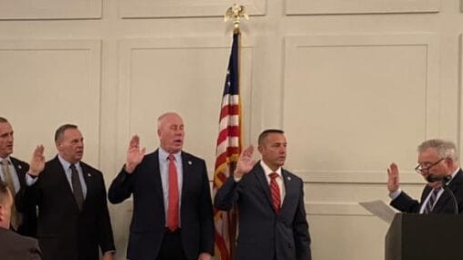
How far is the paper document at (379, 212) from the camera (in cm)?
534.4
